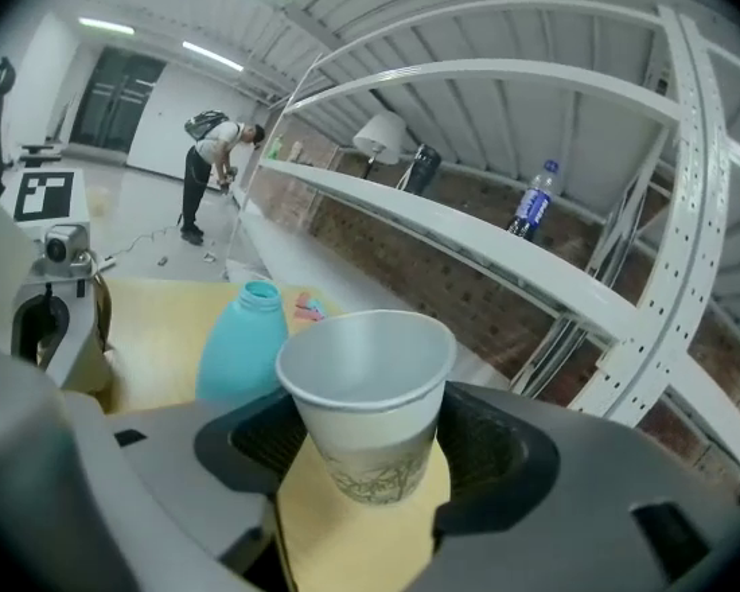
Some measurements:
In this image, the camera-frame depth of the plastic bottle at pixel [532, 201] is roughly 0.32 m.
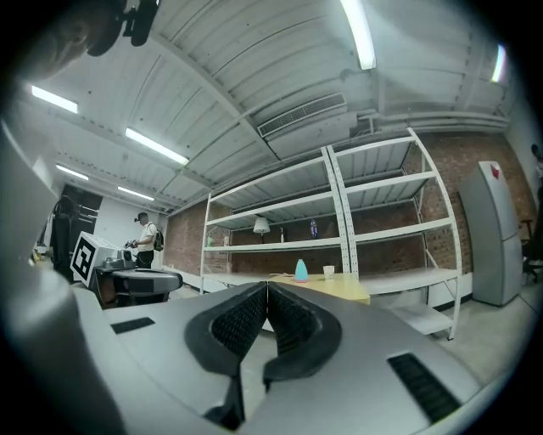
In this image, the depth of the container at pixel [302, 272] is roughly 0.75 m.
